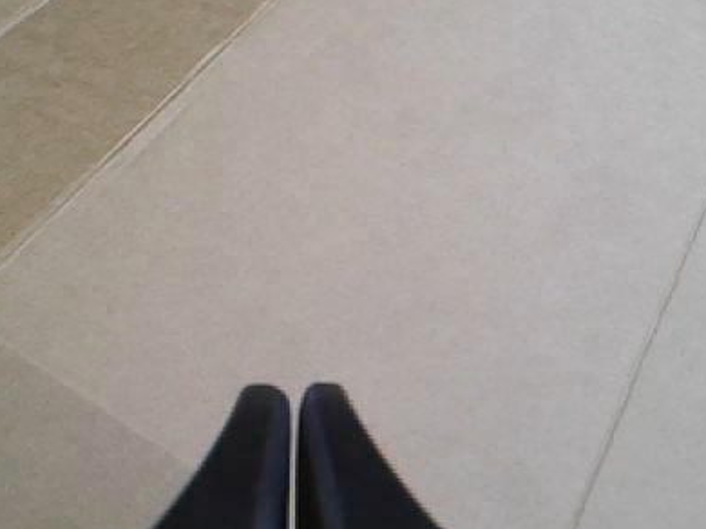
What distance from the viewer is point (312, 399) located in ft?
0.38

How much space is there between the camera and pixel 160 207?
0.31 meters

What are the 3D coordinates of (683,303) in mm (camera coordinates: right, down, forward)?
(109, 12, 310)

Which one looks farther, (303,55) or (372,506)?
(303,55)

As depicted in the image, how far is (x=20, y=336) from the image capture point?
0.27 meters

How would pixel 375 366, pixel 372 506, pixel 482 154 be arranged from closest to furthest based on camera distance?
pixel 372 506 → pixel 375 366 → pixel 482 154

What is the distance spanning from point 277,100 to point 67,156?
8.4cm

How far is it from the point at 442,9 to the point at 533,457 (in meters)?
0.20

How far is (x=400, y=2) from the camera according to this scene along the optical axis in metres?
0.39

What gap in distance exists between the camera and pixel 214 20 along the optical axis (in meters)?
0.37

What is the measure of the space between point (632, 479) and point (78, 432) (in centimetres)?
16.0

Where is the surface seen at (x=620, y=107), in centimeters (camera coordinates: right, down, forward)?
(10.5, -6.2, 36.3)

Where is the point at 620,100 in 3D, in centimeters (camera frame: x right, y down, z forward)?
(10.6, -6.6, 36.5)

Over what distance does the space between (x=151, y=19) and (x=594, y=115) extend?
0.607 ft

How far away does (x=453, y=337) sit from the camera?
292mm

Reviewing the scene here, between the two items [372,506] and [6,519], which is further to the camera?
[6,519]

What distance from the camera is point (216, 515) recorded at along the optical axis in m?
0.09

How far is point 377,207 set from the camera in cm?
32.0

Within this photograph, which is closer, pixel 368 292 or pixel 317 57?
pixel 368 292

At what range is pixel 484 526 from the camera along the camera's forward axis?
0.26 metres

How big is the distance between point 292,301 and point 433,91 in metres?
0.12

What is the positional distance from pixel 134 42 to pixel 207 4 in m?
0.04

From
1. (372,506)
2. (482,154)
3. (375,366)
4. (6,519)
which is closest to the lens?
(372,506)
